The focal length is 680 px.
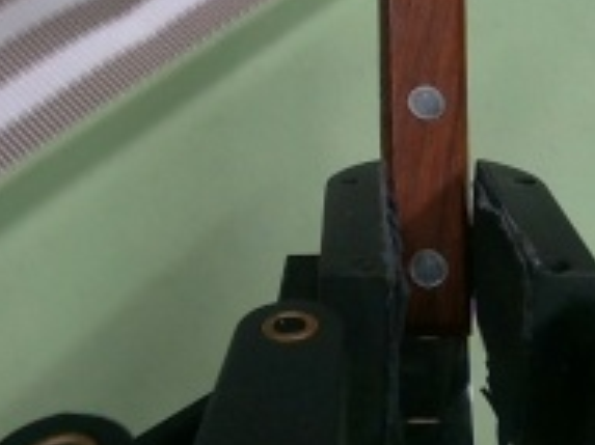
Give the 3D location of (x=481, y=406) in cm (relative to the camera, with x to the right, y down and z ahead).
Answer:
(4.3, 4.2, 15.6)

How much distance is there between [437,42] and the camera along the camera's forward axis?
9.6cm

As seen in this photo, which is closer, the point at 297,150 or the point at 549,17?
the point at 297,150

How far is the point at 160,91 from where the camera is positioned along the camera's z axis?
18.0 cm

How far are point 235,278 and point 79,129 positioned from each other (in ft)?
0.17

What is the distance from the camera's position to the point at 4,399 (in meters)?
0.15

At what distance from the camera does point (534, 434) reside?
76 millimetres

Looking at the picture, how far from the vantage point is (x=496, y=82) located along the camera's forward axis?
0.20m

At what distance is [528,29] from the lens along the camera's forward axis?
0.698 feet

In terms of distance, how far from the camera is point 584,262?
0.07 meters

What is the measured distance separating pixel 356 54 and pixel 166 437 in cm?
15.2

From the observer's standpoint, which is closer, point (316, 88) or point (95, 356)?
point (95, 356)

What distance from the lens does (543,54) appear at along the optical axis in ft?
0.69

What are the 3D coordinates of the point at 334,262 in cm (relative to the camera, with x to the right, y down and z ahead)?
(0.5, 0.5, 7.8)

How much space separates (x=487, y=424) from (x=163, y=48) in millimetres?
133

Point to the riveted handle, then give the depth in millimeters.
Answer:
(422, 38), 96 millimeters

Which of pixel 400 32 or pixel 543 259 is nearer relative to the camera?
pixel 543 259

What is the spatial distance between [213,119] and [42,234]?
2.02 inches
